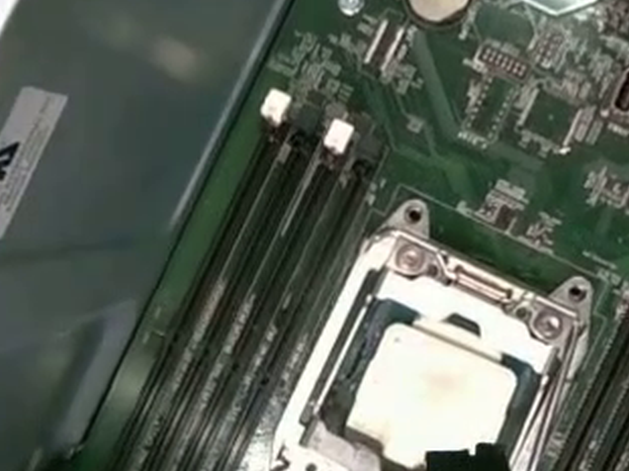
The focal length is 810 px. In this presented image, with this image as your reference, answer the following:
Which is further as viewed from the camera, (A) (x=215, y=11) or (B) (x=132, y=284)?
(B) (x=132, y=284)

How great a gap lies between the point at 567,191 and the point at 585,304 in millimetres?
35

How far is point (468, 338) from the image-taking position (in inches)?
9.45

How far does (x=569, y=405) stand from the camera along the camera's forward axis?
0.792 feet

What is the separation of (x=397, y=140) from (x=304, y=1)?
5.3 centimetres

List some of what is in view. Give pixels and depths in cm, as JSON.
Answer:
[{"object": "lowered cover", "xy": [478, 292], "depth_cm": 24.1}, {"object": "chip", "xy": [425, 389], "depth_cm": 24.1}]

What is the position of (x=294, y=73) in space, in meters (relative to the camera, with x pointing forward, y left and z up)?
(0.252, 0.006, 0.051)

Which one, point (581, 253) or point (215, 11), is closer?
point (215, 11)

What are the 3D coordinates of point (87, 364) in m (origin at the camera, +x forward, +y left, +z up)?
(0.255, 0.067, -0.038)

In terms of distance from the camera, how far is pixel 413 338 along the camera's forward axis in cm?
24.1

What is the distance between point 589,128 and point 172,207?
129 mm

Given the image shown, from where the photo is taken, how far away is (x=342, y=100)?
250 millimetres

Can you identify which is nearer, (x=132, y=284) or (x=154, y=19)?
(x=154, y=19)

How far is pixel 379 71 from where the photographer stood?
0.248 m

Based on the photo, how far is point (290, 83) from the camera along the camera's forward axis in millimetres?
253

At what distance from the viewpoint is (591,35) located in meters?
0.238

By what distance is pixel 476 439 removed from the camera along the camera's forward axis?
9.46 inches

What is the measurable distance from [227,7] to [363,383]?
0.378ft
